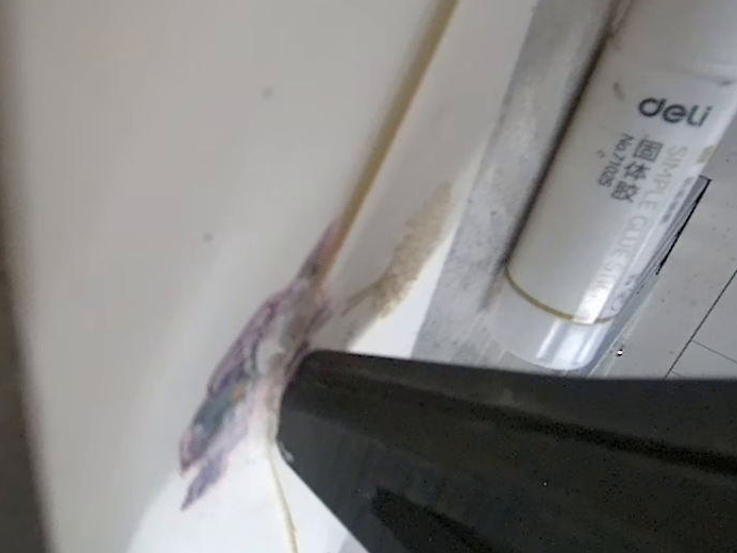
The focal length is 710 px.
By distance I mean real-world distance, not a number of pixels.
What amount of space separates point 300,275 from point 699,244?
2.047ft

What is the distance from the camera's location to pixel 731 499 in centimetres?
9.2

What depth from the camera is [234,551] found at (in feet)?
0.417

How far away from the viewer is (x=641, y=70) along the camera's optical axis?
0.590ft

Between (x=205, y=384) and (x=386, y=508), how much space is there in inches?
1.48

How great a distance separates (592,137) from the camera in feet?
0.618

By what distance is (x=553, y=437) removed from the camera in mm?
99

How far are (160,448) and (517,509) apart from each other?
0.042 metres

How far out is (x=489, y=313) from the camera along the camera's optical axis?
8.64 inches

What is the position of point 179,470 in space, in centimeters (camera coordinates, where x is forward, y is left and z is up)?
(9.1, 2.4, -2.4)

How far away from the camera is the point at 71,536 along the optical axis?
7.5cm

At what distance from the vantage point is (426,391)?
4.11 inches

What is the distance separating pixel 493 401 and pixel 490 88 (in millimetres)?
47

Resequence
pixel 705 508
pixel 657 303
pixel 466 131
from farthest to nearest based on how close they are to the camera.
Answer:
pixel 657 303 > pixel 466 131 > pixel 705 508

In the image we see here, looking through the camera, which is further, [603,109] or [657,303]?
[657,303]

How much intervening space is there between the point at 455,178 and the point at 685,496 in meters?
0.055

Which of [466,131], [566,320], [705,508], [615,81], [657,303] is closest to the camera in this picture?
[705,508]

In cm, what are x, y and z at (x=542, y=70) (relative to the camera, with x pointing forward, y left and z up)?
(15.1, -2.8, 3.5)

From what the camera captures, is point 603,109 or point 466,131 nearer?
point 466,131

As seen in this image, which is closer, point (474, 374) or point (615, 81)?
point (474, 374)

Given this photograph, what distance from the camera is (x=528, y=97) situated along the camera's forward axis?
151mm

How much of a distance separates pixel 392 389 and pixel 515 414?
0.55 inches

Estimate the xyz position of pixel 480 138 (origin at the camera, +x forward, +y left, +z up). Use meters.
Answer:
(0.132, -0.016, 0.021)
